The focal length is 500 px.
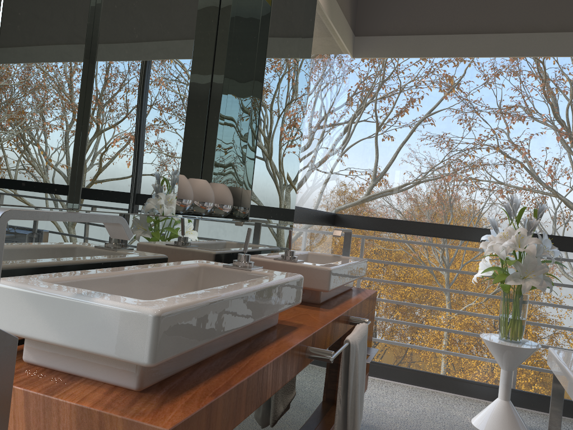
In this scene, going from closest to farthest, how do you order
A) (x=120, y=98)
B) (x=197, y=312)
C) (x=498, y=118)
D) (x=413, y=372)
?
(x=197, y=312), (x=120, y=98), (x=413, y=372), (x=498, y=118)

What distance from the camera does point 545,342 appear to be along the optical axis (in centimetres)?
436

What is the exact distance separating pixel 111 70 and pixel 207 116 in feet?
3.03

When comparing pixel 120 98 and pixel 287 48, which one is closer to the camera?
pixel 120 98

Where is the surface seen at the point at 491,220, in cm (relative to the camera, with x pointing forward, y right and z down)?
(277, 114, 6)

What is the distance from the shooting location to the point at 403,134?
5604mm

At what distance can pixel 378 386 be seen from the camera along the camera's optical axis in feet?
10.5

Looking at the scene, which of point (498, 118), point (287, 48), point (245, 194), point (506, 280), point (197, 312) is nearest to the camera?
point (197, 312)

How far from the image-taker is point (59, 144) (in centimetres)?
105

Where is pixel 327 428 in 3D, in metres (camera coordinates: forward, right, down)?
(1.71, 0.14, 0.75)

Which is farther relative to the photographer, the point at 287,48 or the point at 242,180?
the point at 287,48

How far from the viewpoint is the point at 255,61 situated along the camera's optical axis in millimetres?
2015

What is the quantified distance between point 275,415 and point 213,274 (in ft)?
1.37

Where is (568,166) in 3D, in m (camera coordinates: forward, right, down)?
(4.60, 2.61, -0.40)

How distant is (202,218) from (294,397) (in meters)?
0.65

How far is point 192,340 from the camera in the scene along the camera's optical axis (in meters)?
0.84

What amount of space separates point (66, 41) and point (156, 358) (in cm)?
70

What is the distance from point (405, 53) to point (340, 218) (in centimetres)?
121

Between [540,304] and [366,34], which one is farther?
[540,304]

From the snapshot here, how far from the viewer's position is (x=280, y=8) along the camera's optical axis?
2.09 metres

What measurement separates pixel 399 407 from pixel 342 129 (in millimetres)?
3226

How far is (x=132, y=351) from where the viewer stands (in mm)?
750

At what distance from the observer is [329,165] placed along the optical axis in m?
5.03
